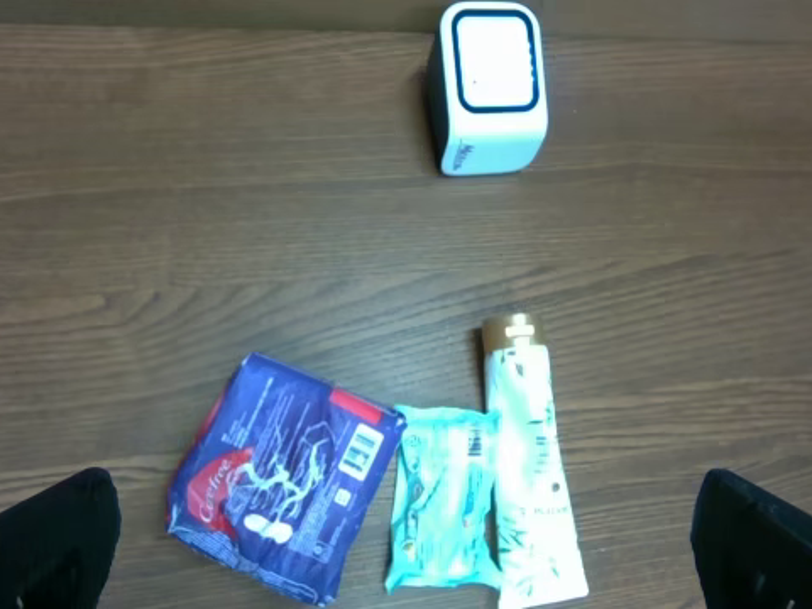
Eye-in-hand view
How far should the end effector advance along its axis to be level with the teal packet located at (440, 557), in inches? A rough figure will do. 8 in
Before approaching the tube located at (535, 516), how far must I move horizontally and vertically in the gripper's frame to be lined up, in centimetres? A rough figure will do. right: 10 cm and down: 23 cm
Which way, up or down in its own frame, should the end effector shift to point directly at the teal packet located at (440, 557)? down
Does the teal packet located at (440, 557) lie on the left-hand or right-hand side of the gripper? right
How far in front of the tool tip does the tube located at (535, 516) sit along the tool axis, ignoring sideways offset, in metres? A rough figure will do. 0.21 m
